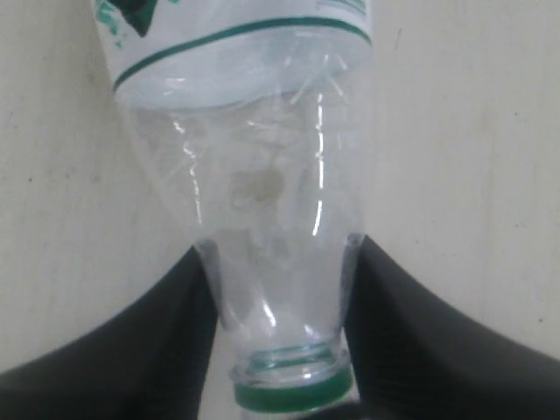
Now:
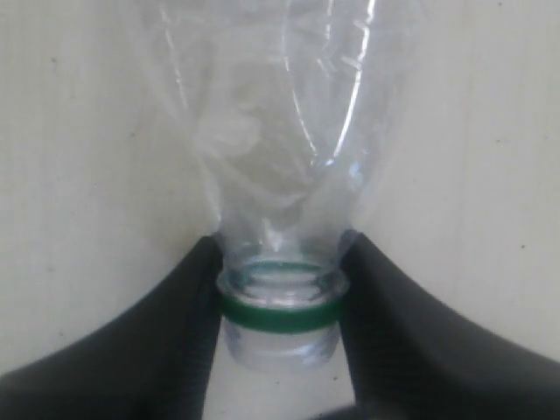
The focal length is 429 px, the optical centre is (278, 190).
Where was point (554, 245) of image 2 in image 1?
[552, 329]
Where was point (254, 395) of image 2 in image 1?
out of view
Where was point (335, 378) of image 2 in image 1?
out of view
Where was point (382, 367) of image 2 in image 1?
on the gripper
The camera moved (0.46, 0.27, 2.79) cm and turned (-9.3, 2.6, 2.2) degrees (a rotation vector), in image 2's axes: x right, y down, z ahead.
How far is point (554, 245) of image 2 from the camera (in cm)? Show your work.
Same point in image 1: (552, 329)
Lens distortion: small
Corrected for the turn = (552, 329) rotated by (9.3, -2.6, -2.2) degrees = (520, 243)
Shift in x = 520 - 554 = -34 px
Pixels from centre = 520 - 278 = 242 px
Depth = (focal length * move right - pixels from centre * move ahead) / shift = (429 * 0.46 - 242 * 2.79) / (-34) = (197.34 - 675.18) / (-34) = -477.84 / (-34) = 14.1 cm
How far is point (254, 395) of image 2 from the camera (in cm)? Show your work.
Same point in image 1: out of view, so can't triangulate
Depth by eye ~ 14.0 cm
